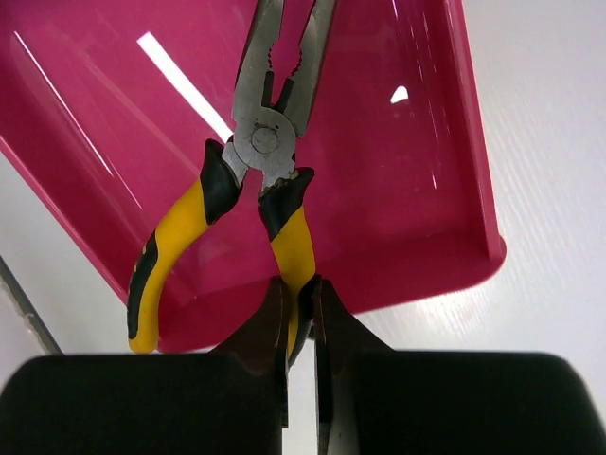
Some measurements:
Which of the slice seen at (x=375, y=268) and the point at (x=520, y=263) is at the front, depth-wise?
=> Not in the image
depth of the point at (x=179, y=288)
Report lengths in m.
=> 0.293m
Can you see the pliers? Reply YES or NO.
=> YES
